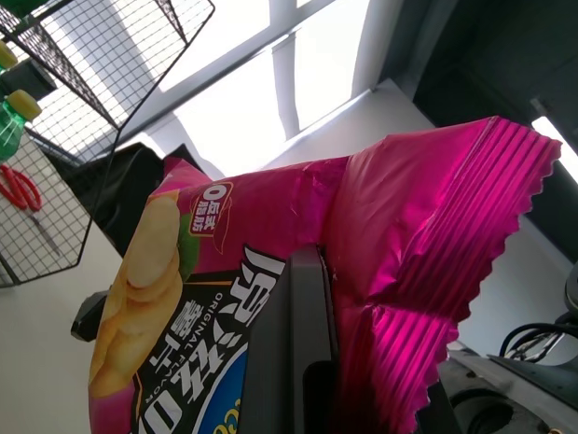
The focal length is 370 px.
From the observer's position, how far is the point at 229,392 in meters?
0.104

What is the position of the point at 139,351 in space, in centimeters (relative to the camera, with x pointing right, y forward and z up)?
(-6.0, 14.4, -5.4)

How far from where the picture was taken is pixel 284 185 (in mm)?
117

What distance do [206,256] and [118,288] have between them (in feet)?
0.216

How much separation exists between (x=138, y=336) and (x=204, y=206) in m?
0.060

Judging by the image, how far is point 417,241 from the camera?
0.213ft

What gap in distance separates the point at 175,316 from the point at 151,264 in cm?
3.1

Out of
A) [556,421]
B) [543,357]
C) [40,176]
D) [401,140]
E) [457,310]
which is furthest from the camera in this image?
[40,176]

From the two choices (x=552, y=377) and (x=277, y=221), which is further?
(x=552, y=377)

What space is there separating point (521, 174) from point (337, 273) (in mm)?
39

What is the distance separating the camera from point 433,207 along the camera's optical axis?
2.55 inches

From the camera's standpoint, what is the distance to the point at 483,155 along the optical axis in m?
0.065

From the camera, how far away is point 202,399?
110 mm

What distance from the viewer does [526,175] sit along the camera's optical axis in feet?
0.205

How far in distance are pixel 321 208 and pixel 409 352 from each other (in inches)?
2.12

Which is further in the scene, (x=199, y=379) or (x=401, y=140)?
(x=199, y=379)

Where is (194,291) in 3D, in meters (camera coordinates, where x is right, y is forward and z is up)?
(-0.035, 0.135, -0.028)

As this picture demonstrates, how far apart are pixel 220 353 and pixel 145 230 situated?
0.280 feet

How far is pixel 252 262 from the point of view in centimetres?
12.0

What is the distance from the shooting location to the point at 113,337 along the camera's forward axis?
16.5cm

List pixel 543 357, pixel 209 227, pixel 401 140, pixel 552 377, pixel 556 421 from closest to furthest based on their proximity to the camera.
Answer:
1. pixel 401 140
2. pixel 209 227
3. pixel 556 421
4. pixel 552 377
5. pixel 543 357

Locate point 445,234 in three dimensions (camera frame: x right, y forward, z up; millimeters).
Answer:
(28, 65, -3)

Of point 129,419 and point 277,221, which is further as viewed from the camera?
point 129,419
